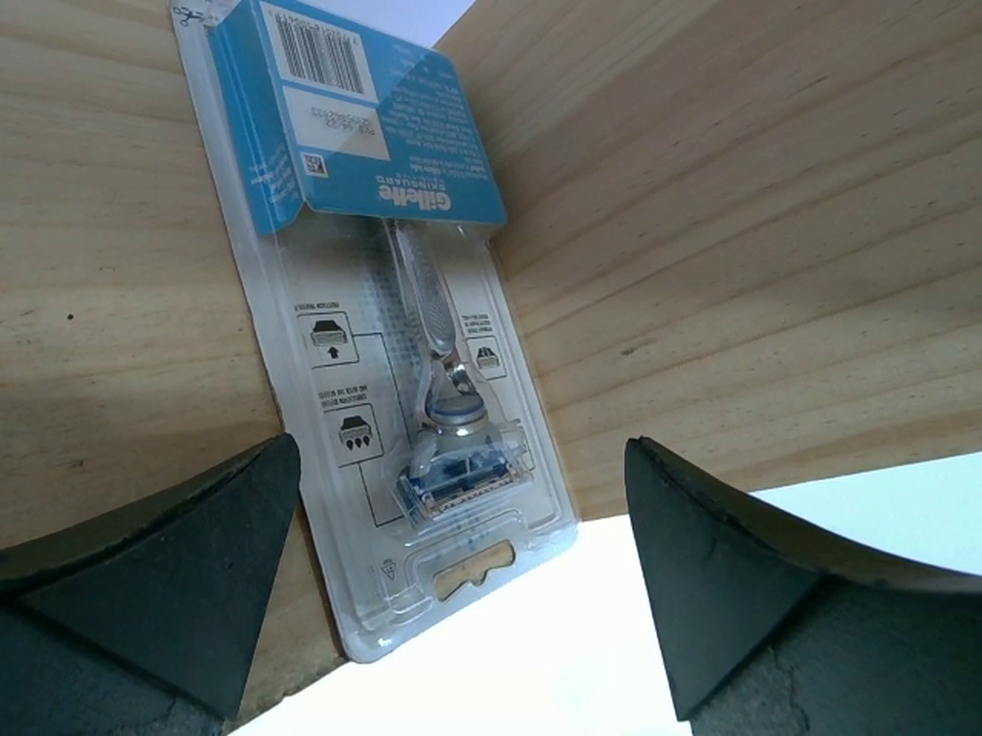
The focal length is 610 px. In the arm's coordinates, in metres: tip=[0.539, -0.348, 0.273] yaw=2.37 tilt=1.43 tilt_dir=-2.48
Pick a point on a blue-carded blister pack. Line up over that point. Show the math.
Blue-carded blister pack: pixel (359, 198)
Where the gripper would land: (382, 478)
Offset right in the image ≈ -0.032 m
Offset up in the image ≈ 0.073 m
Image right, in the arm's axes = (cos(yaw), sin(yaw)) = (cos(2.37), sin(2.37)) = (-0.717, 0.697)
Image up, in the arm's axes = (-sin(yaw), cos(yaw)) = (-0.697, -0.717)
Move = offset right × image right + offset up × image up = -0.032 × (-0.717, 0.697) + 0.073 × (-0.697, -0.717) = (-0.028, -0.075) m
New position = tip + move = (0.539, -0.348) + (-0.028, -0.075) = (0.511, -0.423) m
Length of the move = √((-0.028)² + (-0.075)²) = 0.080 m
Lined up to begin with (within 0.02 m)? 0.080 ≥ 0.02, so no
